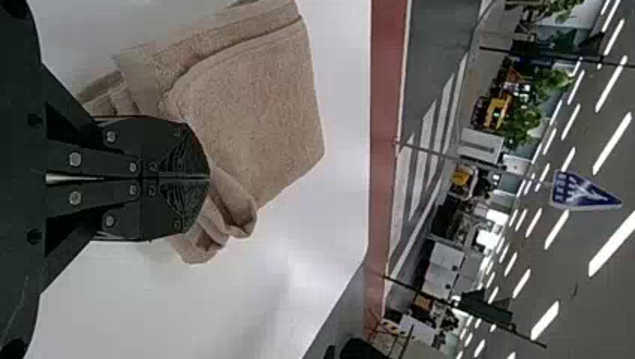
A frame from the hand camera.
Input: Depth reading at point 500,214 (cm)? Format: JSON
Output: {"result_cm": 848.5}
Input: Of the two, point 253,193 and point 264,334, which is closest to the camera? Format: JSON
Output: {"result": "point 253,193"}
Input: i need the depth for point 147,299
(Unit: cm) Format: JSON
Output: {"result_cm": 29.9}
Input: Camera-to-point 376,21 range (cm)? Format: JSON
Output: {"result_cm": 238.6}
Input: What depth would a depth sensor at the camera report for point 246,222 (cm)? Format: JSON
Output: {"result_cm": 28.7}
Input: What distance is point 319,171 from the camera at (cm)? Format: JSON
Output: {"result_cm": 51.3}
